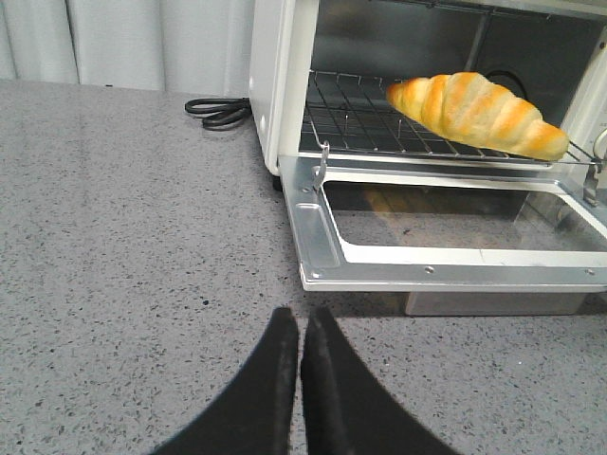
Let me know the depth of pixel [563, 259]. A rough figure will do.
Pixel [563, 259] sits about 13 in away.
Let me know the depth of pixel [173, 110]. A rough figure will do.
Pixel [173, 110] sits about 23 in away.
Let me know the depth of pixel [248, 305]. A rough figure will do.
Pixel [248, 305] sits about 12 in away.
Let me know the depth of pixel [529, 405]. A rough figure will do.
Pixel [529, 405] sits about 10 in away.
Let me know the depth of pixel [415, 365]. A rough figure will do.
Pixel [415, 365] sits about 11 in away.
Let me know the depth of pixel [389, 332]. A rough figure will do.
Pixel [389, 332] sits about 12 in away.
